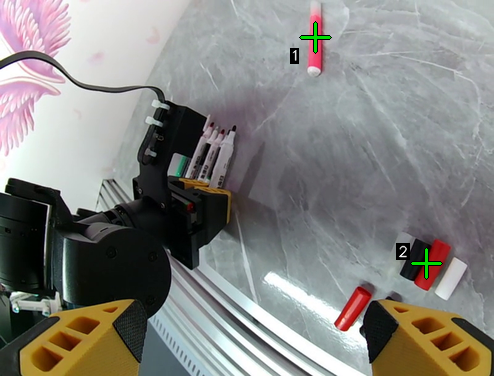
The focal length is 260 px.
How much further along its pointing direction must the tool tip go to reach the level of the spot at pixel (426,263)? ~5.6 centimeters
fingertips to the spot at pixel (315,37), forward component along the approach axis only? ~26.8 centimeters
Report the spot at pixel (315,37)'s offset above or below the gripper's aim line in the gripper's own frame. Up: 12.4 centimeters
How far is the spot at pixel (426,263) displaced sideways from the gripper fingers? Right: 12.8 centimeters
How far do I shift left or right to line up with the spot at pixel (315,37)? Right: 7.3 centimeters
